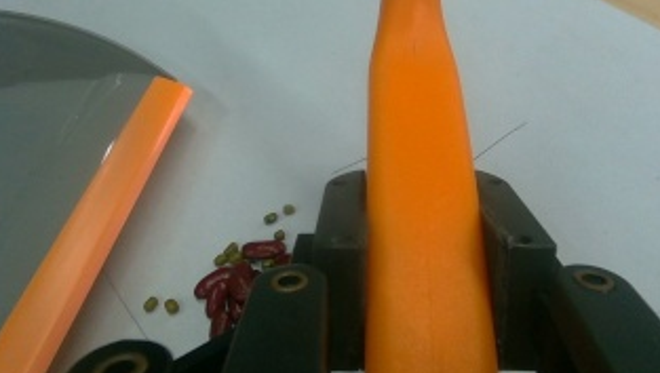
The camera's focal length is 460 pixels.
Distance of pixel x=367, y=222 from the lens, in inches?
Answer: approx. 3.6 in
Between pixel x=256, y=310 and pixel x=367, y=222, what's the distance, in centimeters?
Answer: approx. 3.2 cm
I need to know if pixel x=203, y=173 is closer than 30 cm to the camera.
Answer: yep
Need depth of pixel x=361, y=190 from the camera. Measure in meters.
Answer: approx. 0.104 m
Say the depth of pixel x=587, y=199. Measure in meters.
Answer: approx. 0.188 m
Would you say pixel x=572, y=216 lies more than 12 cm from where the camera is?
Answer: yep
